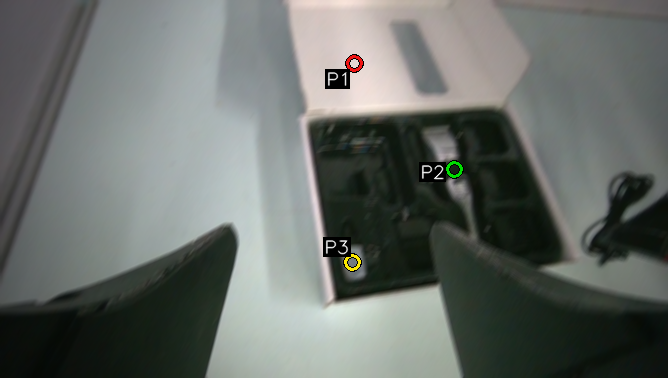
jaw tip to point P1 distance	343 mm
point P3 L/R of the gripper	right
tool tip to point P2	287 mm
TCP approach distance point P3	78 mm
